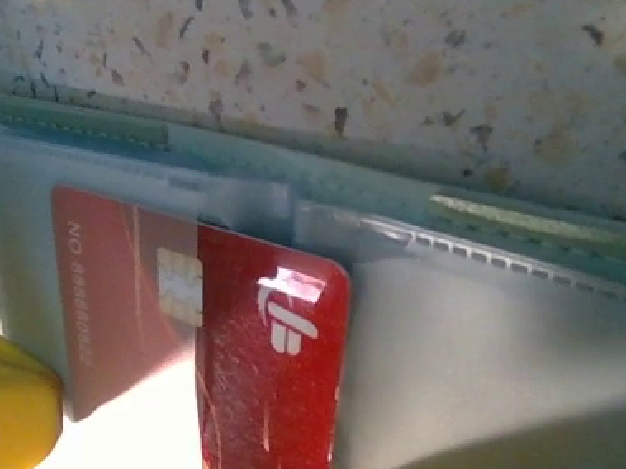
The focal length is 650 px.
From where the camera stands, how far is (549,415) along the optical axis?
7.4cm

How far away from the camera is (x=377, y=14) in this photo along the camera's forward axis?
7.7cm

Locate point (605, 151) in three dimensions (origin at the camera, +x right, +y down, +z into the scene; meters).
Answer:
(0.029, -0.008, 0.068)

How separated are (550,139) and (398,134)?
0.67 inches

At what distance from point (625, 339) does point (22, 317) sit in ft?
0.336

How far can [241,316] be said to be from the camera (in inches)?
3.49

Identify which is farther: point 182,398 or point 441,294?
point 182,398

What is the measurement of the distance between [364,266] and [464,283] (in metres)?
0.012

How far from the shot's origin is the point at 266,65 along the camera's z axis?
0.087 meters

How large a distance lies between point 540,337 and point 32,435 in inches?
3.45

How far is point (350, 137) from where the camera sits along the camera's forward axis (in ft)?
0.272

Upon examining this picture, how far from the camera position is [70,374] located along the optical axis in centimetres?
11.7

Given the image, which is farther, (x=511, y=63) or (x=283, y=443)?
(x=283, y=443)

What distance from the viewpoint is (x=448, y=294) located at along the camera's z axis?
0.076 meters

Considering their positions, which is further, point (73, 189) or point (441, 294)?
point (73, 189)

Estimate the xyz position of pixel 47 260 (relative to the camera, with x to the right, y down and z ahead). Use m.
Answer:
(-0.047, 0.004, 0.110)

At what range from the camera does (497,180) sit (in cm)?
7.5

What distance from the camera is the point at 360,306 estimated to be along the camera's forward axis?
0.081 metres

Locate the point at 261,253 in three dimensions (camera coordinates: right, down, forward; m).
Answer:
(-0.007, 0.003, 0.084)

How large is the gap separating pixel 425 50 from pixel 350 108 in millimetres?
11
